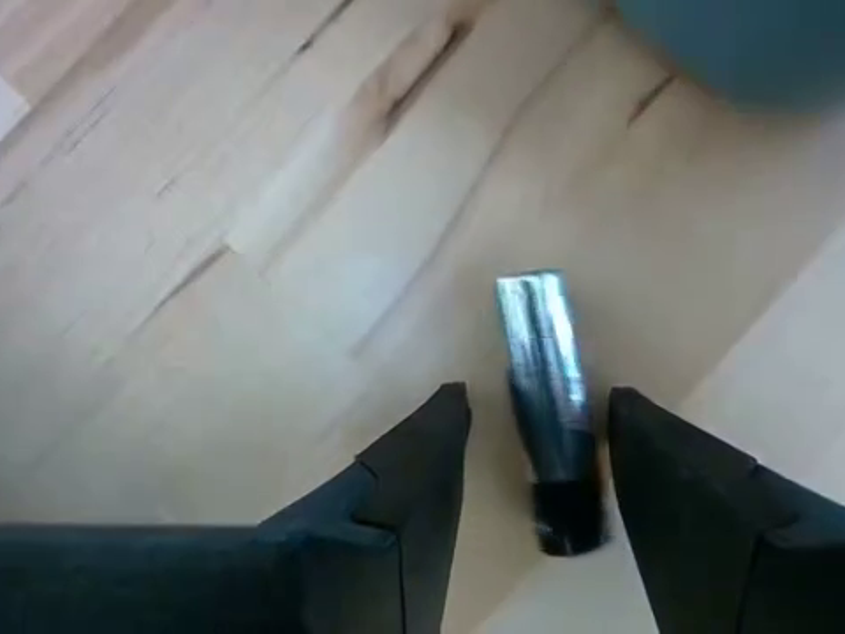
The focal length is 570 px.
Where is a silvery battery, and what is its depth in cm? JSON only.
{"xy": [539, 397], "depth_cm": 9.4}
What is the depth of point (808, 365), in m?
0.099
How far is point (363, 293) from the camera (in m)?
0.097
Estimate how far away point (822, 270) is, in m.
0.098
